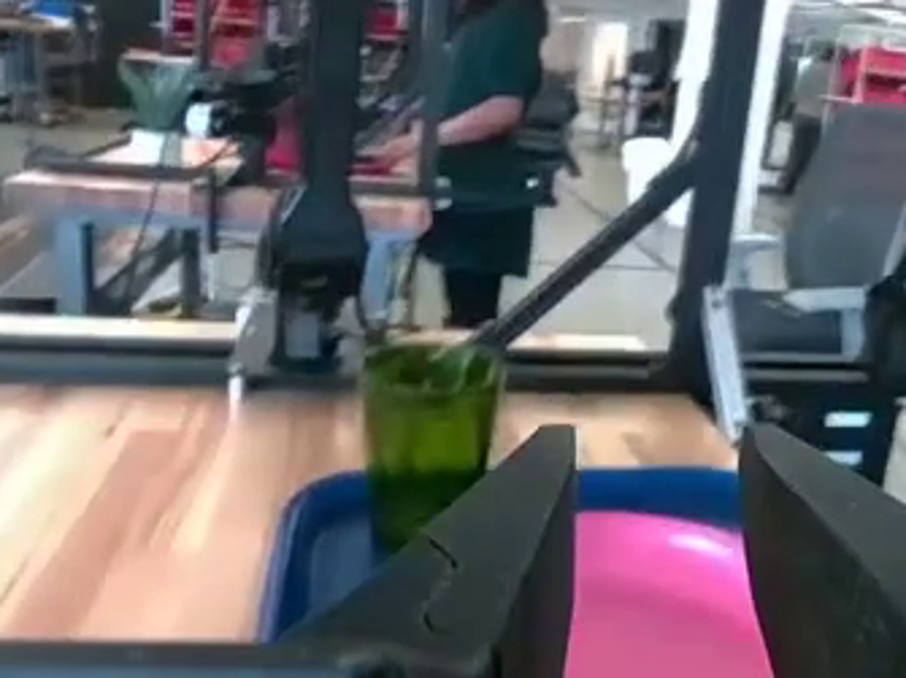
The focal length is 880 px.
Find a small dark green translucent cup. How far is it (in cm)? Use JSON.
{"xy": [434, 384], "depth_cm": 54.8}
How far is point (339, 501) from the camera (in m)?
0.571
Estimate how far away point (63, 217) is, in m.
1.650
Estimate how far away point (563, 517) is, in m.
0.086
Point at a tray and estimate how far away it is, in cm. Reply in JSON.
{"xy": [325, 555], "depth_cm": 52.6}
